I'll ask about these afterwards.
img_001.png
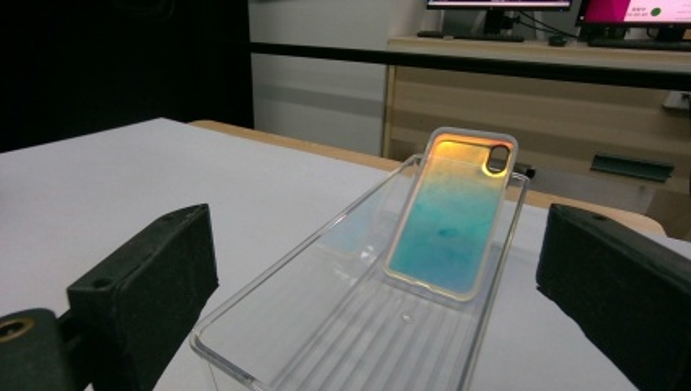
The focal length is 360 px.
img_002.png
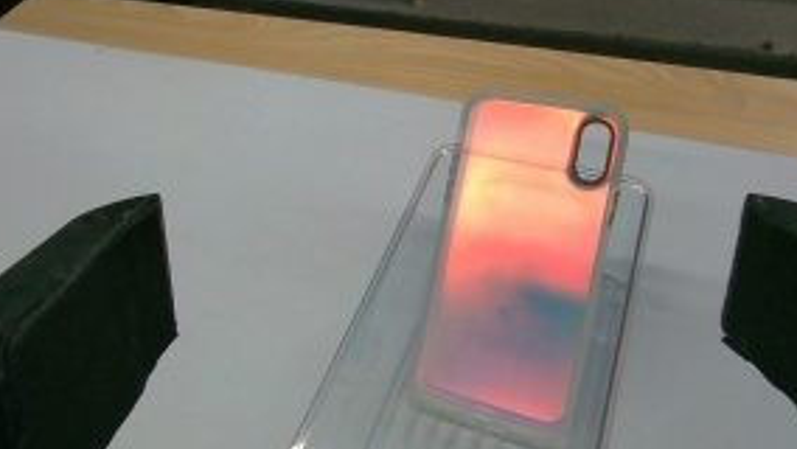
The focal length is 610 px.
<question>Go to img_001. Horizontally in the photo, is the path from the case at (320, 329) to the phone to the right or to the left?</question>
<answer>Right</answer>
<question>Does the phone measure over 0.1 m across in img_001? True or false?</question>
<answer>False</answer>
